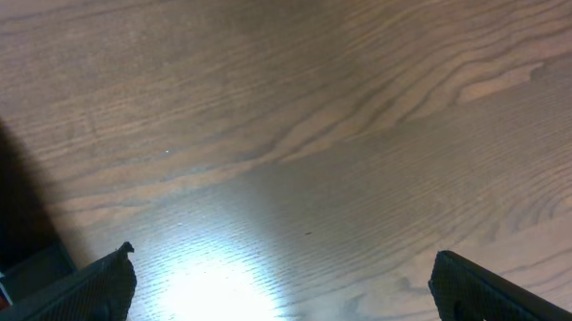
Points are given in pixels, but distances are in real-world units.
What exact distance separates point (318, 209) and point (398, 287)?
0.473 ft

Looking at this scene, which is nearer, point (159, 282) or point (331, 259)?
point (159, 282)

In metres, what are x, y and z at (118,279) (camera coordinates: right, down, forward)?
(-0.047, 0.033, 0.085)

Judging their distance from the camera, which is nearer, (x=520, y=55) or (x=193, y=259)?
(x=193, y=259)

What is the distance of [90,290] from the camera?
0.07m

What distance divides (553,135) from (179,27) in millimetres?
466

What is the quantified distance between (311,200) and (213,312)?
6.60 inches

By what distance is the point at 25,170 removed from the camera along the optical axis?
0.998ft

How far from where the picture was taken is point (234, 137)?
33.5 centimetres

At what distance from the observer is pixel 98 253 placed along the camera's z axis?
0.32 meters

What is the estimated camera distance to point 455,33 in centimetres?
36.6

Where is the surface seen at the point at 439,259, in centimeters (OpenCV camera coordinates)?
(4.5, 2.9, 9.2)

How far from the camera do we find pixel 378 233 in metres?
0.37

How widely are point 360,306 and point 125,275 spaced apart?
1.137 ft

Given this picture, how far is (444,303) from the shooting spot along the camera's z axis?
0.09 m

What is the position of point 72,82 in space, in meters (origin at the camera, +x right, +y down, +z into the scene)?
(-0.212, -0.078, 0.305)

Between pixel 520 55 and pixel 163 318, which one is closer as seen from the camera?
pixel 163 318

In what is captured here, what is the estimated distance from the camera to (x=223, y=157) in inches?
13.16

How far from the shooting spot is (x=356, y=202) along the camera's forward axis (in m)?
0.36

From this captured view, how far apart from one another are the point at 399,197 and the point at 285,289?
17.1 centimetres

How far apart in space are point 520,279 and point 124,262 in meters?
0.49
